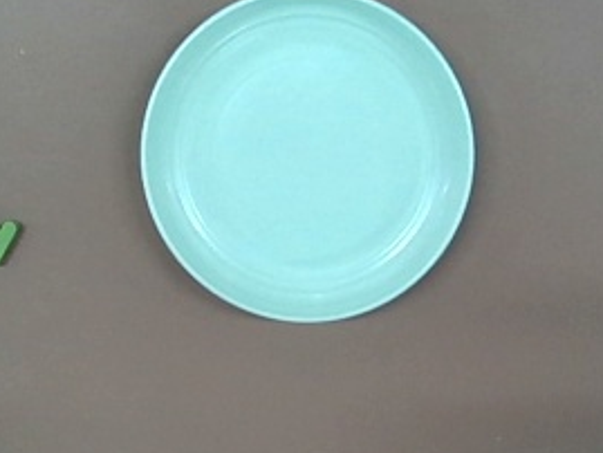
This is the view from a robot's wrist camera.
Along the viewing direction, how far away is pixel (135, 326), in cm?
around 56.5 cm
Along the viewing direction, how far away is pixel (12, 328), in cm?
around 56.5 cm
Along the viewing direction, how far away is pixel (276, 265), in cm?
around 55.2 cm
